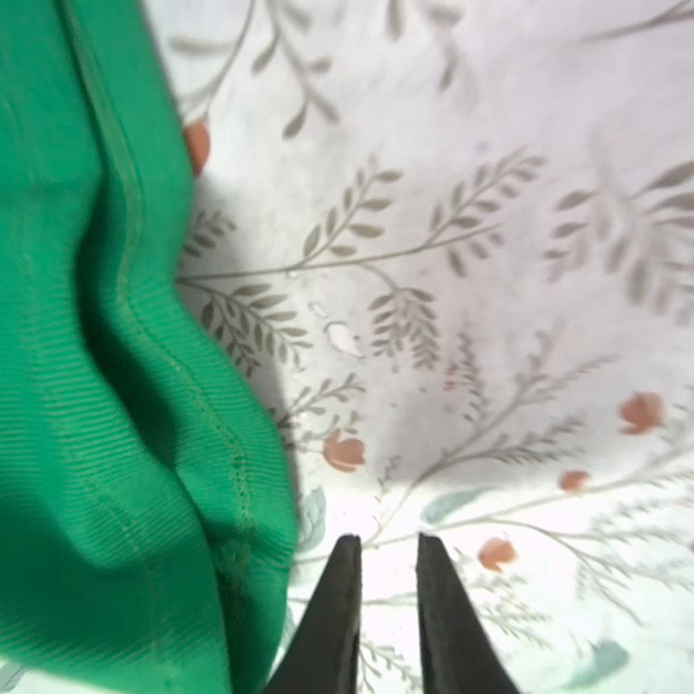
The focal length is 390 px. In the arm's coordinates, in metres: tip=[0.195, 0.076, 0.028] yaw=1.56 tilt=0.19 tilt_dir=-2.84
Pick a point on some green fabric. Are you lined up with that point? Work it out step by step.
Green fabric: at (67, 499)
Going straight down, the gripper lands at: (390, 499)
Error right in the picture ~ -0.085 m
Error up in the picture ~ 0.007 m
Picture right, in the arm's axes = (cos(yaw), sin(yaw)) = (cos(1.56), sin(1.56)) = (0.011, 1.000)
Picture up, in the arm's axes = (-sin(yaw), cos(yaw)) = (-1.000, 0.011)
Move = error right * picture right + error up * picture up = -0.085 * (0.011, 1.000) + 0.007 * (-1.000, 0.011) = (-0.008, -0.085) m
Goal = tip + move = (0.195, 0.076) + (-0.008, -0.085) = (0.187, -0.009) m
Length of the move = sqrt((-0.008)**2 + (-0.085)**2) = 0.085 m
Lined up (within 0.02 m)? 0.085 >= 0.02, so no
